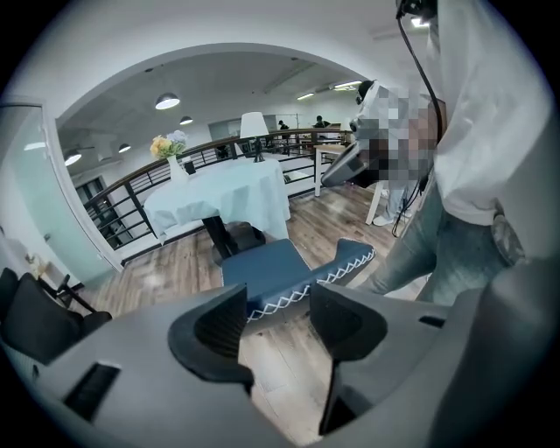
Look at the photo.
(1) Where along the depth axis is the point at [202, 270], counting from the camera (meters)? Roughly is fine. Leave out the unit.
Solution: 1.09
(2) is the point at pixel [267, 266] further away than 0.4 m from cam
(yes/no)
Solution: Yes
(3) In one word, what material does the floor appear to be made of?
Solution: Wood
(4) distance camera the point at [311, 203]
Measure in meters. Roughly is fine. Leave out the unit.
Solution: 1.84
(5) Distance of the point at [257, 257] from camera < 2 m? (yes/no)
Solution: Yes
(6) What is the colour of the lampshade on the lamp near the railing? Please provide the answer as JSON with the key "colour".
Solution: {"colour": "white"}
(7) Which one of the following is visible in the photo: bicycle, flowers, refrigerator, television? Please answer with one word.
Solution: Flowers
